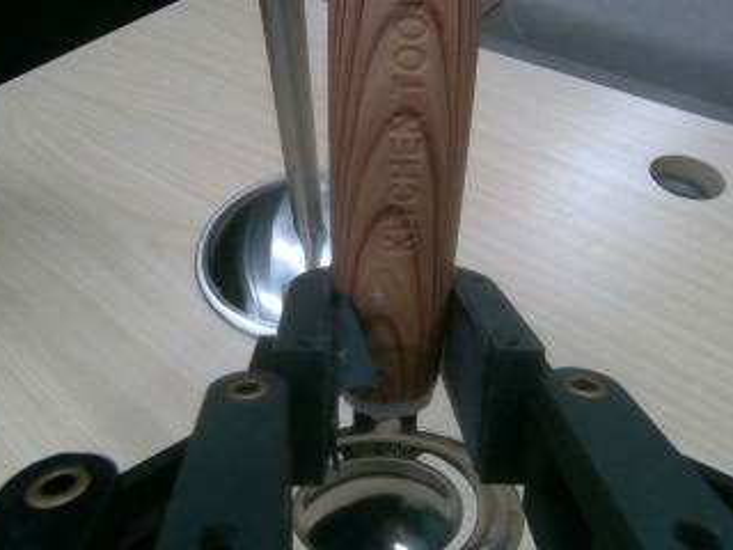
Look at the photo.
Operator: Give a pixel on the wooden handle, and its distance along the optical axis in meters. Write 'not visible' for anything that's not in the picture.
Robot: (404,182), 0.078 m
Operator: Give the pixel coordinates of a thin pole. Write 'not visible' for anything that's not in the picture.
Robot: (294,127)
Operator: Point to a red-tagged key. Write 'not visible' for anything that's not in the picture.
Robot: not visible
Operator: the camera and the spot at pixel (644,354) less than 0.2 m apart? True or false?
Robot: false
